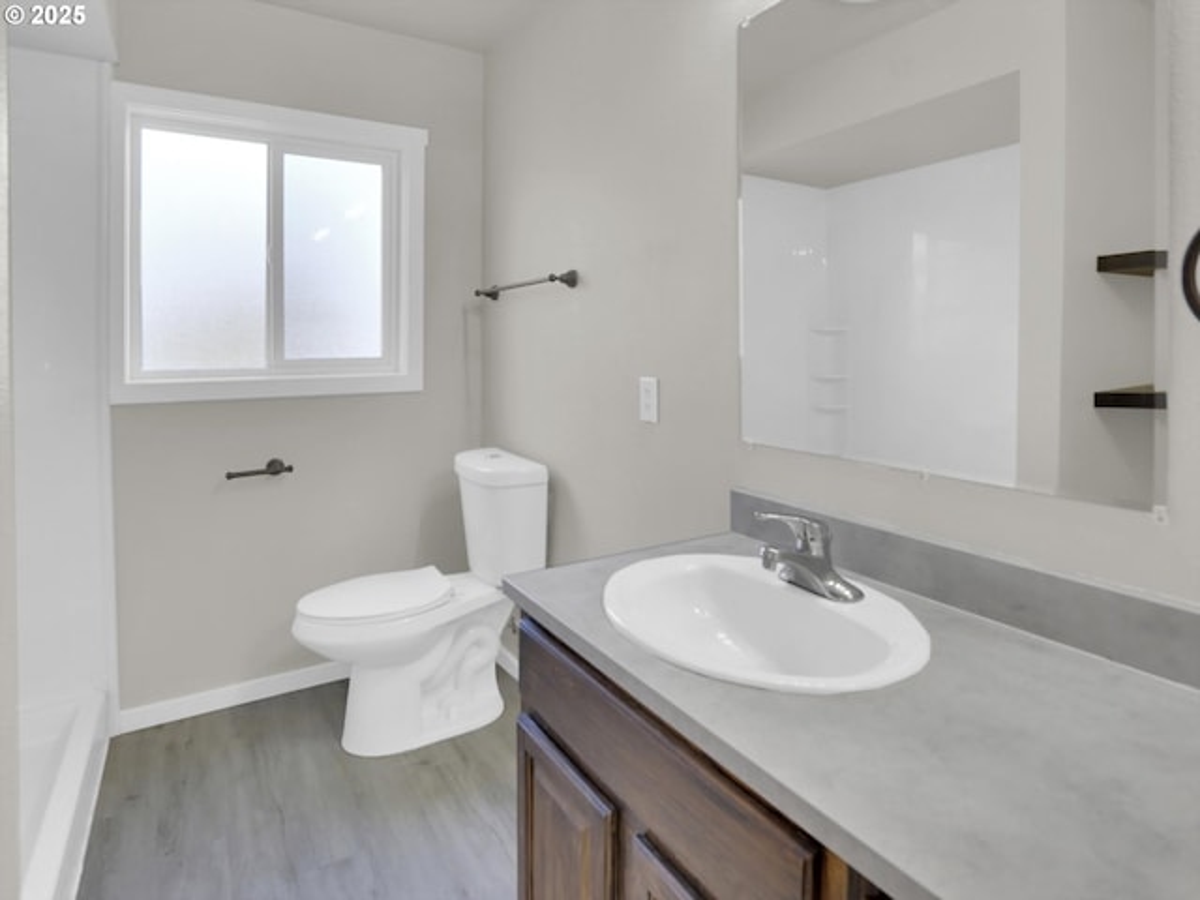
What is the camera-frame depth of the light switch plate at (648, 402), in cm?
195.5
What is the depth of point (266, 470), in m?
2.611
